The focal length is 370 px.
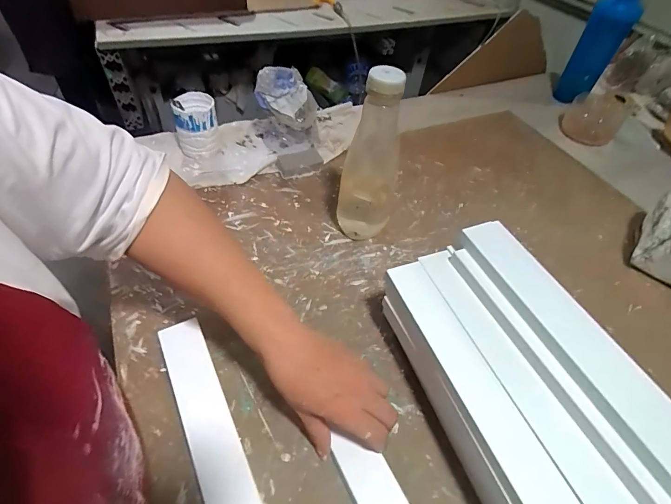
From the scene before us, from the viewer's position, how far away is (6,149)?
207 millimetres

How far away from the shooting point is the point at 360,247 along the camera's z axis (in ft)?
1.749

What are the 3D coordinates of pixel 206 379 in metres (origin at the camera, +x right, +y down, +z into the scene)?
(-0.125, 0.123, 0.359)

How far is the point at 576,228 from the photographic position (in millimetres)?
598

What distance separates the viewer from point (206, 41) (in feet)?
3.762

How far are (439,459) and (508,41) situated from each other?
2.642 feet

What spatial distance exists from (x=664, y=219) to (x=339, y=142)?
493mm

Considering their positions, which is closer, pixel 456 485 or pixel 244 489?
pixel 244 489

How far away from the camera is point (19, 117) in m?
0.216

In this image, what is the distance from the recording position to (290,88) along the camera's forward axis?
0.597m

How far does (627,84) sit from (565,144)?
348 millimetres

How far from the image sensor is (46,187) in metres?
0.236

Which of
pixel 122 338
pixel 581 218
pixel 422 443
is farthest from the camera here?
pixel 581 218

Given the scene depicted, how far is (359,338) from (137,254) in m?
0.255

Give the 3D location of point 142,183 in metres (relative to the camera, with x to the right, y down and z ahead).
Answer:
(-0.149, -0.053, 0.286)

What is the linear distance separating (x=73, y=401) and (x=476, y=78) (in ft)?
3.138

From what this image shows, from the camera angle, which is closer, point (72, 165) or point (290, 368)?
point (72, 165)

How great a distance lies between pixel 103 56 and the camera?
1068 mm

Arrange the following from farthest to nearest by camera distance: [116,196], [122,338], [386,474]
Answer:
1. [122,338]
2. [386,474]
3. [116,196]

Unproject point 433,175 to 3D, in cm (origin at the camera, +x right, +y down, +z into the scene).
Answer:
(17.4, -13.6, 65.9)

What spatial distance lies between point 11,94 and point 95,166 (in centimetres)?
5.9

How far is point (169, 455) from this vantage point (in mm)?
342

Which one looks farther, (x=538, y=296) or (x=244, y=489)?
(x=538, y=296)
